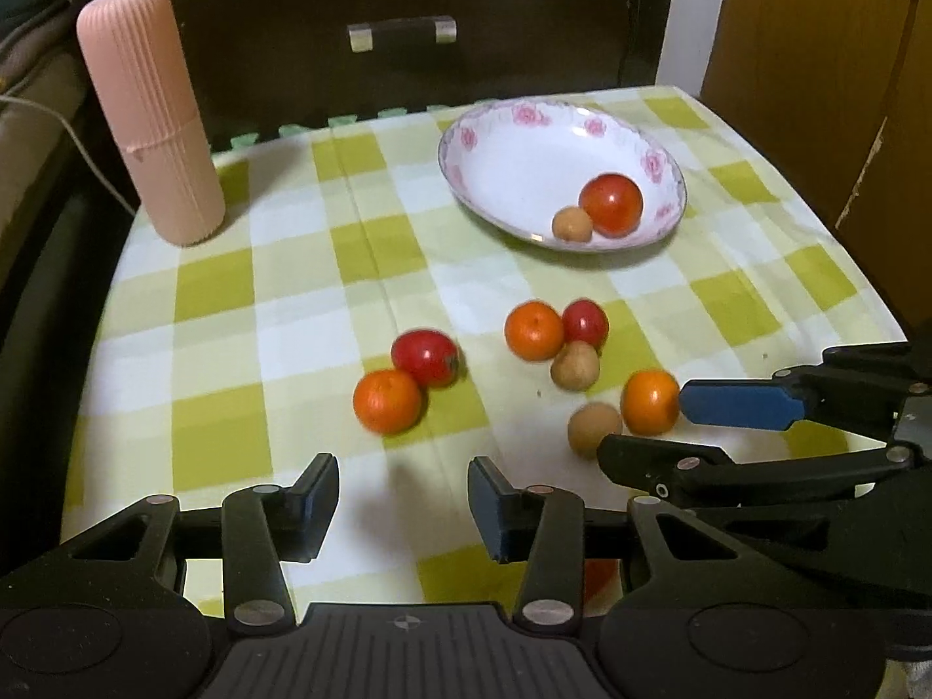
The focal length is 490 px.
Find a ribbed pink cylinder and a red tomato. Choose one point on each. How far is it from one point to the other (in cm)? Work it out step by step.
Ribbed pink cylinder: at (151, 110), depth ≈ 22.8 cm
Red tomato: at (426, 357), depth ≈ 23.6 cm
Offset across the image ≈ 21.1 cm
Depth offset = 23.6 − 22.8 = 0.8 cm
Total distance = √(offset across the image² + depth offset²) = √(21.1² + 0.8²) = 21.1 cm
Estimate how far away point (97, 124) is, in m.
0.339
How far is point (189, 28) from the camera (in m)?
0.305
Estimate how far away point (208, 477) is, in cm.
22.5
